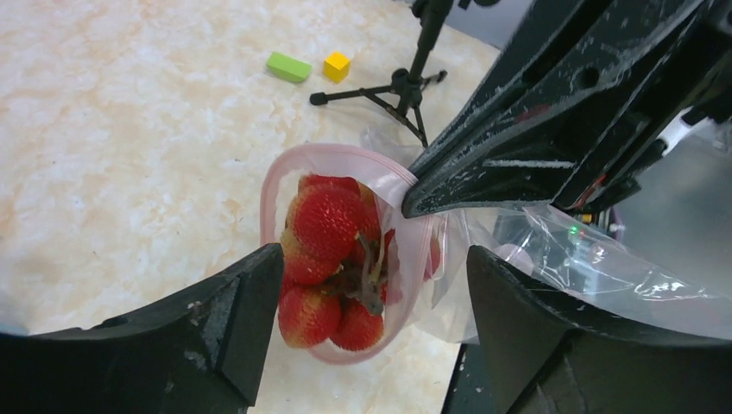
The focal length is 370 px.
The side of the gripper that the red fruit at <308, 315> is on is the left.
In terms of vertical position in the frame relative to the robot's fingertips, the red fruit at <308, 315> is further down.
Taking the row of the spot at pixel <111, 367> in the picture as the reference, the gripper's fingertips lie above it.
